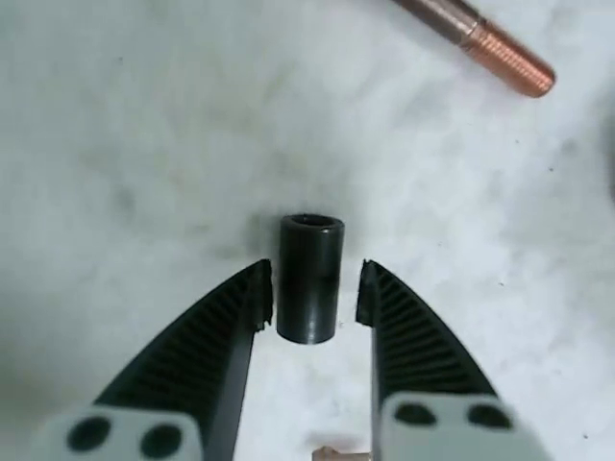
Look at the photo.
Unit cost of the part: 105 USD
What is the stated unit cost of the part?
105 USD
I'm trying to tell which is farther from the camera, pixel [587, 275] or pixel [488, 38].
pixel [587, 275]
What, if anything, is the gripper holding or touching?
It does not appear to be gripping anything; its jaws are open around a cylinder.
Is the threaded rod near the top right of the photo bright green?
No, it is copper-coloured.
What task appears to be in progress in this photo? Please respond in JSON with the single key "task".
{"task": "positioning the gripper to grasp a black cylinder"}
